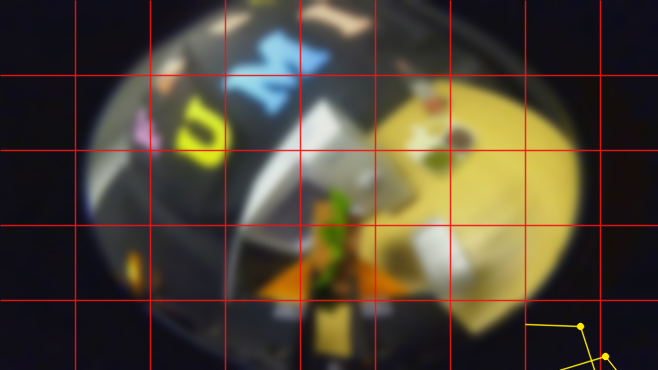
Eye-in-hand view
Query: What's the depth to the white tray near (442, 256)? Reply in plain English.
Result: The depth is 22.2 cm.
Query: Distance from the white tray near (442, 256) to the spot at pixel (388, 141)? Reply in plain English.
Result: I'd say 42.8 cm.
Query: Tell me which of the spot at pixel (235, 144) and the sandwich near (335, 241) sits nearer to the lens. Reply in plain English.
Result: That would be the sandwich near (335, 241).
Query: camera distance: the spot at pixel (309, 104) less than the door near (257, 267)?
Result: No
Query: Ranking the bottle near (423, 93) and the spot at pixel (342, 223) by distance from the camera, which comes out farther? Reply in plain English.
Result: The bottle near (423, 93), by depth.
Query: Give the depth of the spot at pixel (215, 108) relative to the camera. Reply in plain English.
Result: Around 44.9 cm.
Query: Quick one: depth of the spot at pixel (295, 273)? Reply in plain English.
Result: Around 10.2 cm.
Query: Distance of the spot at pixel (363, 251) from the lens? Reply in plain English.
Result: I'd estimate 37.3 cm.
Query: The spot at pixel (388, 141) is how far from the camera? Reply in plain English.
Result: Approximately 50.7 cm.
